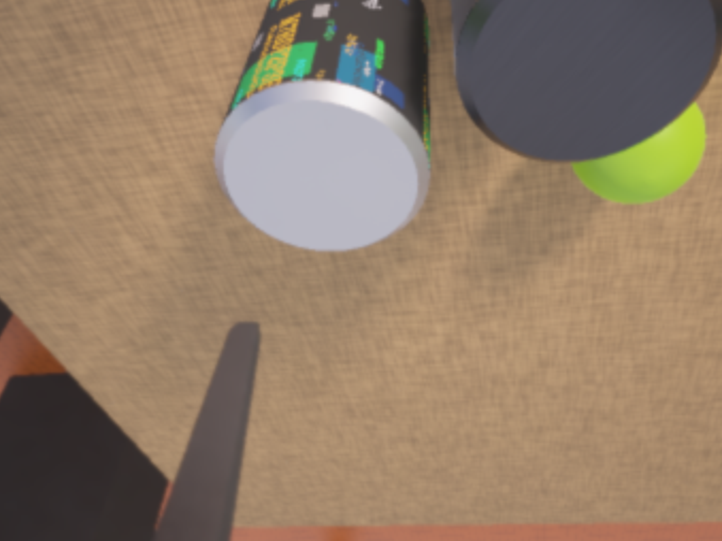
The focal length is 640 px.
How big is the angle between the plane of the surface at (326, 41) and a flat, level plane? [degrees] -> Approximately 90°
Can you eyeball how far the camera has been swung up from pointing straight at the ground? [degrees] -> Approximately 48°
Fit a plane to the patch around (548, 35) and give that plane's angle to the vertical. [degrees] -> Approximately 90°
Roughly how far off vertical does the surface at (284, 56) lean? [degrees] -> Approximately 0°
